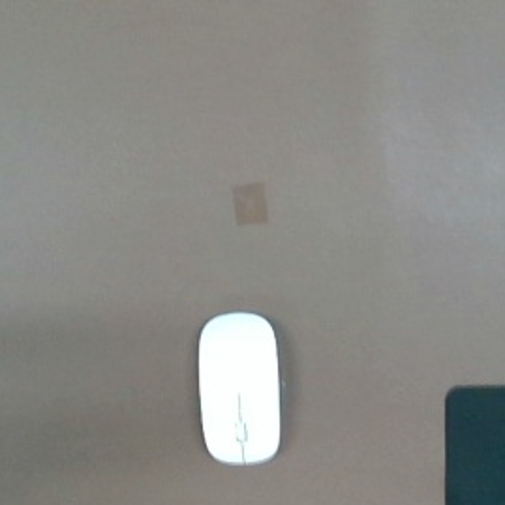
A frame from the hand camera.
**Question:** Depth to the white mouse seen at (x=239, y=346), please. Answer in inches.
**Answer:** 21.3 in

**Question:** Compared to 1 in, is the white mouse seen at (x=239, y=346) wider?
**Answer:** Yes

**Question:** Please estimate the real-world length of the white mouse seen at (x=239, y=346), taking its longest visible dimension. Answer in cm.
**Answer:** 11.4 cm

